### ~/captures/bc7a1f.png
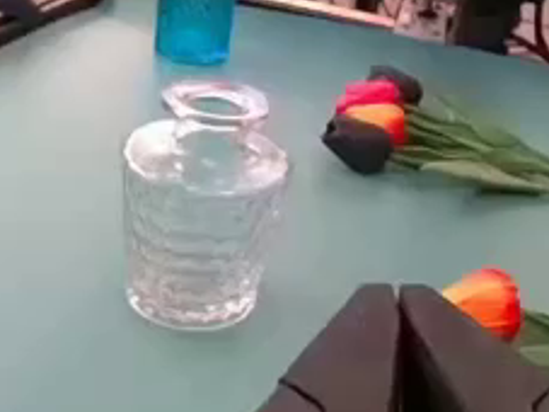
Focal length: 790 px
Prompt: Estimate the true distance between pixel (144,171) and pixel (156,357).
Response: Approx. 0.078 metres.

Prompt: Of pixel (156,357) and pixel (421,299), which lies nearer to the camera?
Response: Pixel (421,299).

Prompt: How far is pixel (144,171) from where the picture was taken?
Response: Approx. 0.325 metres.

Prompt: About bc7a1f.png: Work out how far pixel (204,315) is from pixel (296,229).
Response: Approx. 0.105 metres.

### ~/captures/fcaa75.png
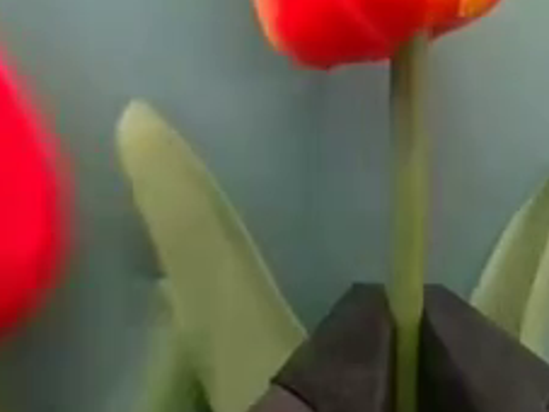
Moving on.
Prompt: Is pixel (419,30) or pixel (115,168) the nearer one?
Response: Pixel (419,30).

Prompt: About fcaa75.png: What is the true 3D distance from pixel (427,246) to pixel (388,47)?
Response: Approx. 0.038 metres.

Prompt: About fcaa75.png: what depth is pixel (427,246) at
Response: Approx. 0.112 metres.

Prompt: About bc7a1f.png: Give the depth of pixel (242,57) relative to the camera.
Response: Approx. 0.673 metres.

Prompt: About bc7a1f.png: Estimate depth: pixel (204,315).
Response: Approx. 0.349 metres.

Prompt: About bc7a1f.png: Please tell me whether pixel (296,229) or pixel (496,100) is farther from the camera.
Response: Pixel (496,100).

